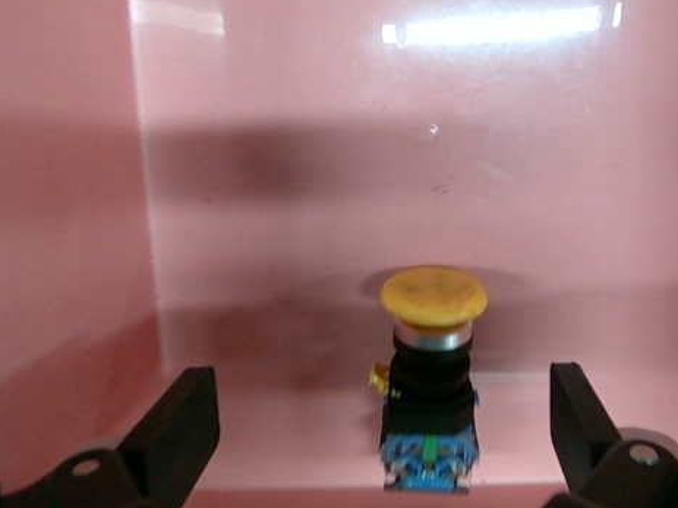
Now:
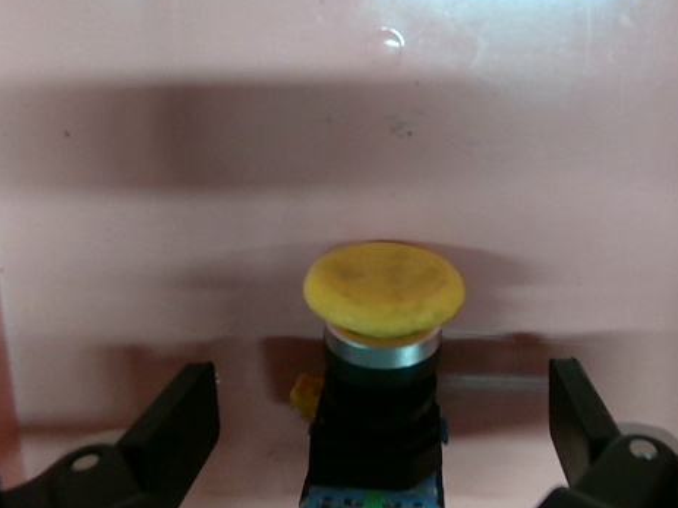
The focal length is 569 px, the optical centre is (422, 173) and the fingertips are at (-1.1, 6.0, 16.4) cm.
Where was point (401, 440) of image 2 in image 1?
[447, 401]
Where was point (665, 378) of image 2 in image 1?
[631, 361]
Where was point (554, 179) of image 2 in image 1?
[543, 208]
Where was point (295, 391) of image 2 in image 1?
[372, 372]
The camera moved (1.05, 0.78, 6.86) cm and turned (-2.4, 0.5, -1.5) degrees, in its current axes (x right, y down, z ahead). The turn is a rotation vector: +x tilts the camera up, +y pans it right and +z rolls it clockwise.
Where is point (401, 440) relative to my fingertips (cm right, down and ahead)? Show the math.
Match in image 1: (447, 401)
Lens distortion: small
With the camera's turn undone = (447, 401) rotated by (2.4, -0.5, 1.5) degrees = (436, 374)
Parallax in y = 374 - 440 = -66 px
Pixels from centre = 374 - 173 = 201 px
Depth = (focal length * move down - pixels from centre * move ahead) / parallax = (569 * 0.78 - 201 * 6.86) / (-66) = (443.82 - 1378.86) / (-66) = -935.04 / (-66) = 14.2 cm
Right of the camera = (x - centre x) * depth / focal length = (401 - 422) * 14.2 / 569 = -0.5 cm
Down from the camera = (y - centre y) * depth / focal length = (440 - 173) * 14.2 / 569 = 6.7 cm
From the fingertips = (right, down, depth) - fingertips = (-0.5, 6.7, 14.2) - (-1.1, 6.0, 16.4) = (0.6, 0.7, -2.2) cm
Between the fingers? yes
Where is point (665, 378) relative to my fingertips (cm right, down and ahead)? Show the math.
Match in image 1: (631, 361)
Lens distortion: small
With the camera's turn undone = (631, 361) rotated by (2.4, -0.5, 1.5) degrees = (618, 340)
Parallax in x = 618 - 665 = -47 px
Pixels from centre = 618 - 422 = 196 px
Depth = (focal length * move right - pixels from centre * move ahead) / parallax = (569 * 1.05 - 196 * 6.86) / (-47) = (597.45 - 1344.56) / (-47) = -747.11 / (-47) = 15.9 cm
Right of the camera = (x - centre x) * depth / focal length = (665 - 422) * 15.9 / 569 = 6.8 cm
Down from the camera = (y - centre y) * depth / focal length = (378 - 173) * 15.9 / 569 = 5.7 cm
From the fingertips = (right, down, depth) - fingertips = (6.8, 5.7, 15.9) - (-1.1, 6.0, 16.4) = (7.9, -0.3, -0.5) cm
Between the fingers? no
